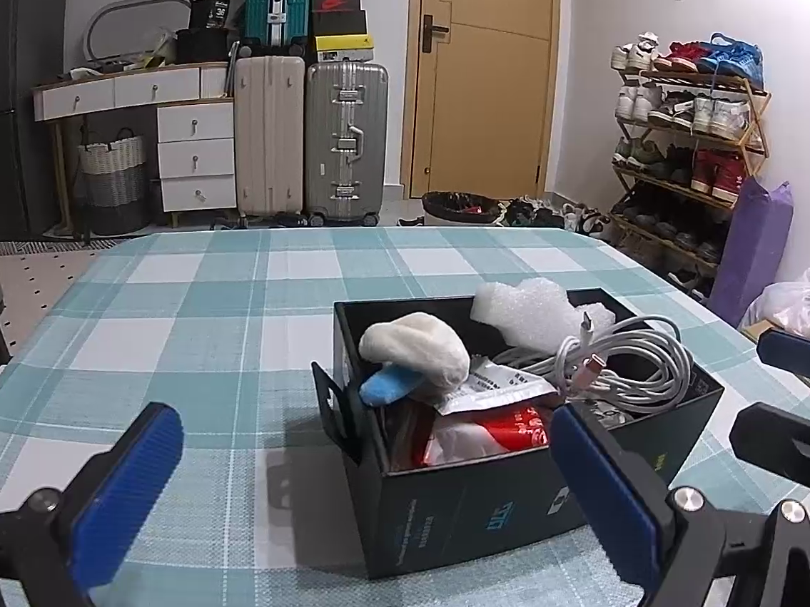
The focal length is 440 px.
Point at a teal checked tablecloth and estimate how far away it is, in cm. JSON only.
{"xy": [199, 318], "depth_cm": 34.8}
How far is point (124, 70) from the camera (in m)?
1.54
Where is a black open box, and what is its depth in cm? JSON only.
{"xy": [477, 511], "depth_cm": 14.3}
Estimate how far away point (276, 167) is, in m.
1.82
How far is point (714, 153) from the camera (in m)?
1.11
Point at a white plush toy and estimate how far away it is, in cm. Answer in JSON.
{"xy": [417, 350], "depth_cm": 15.7}
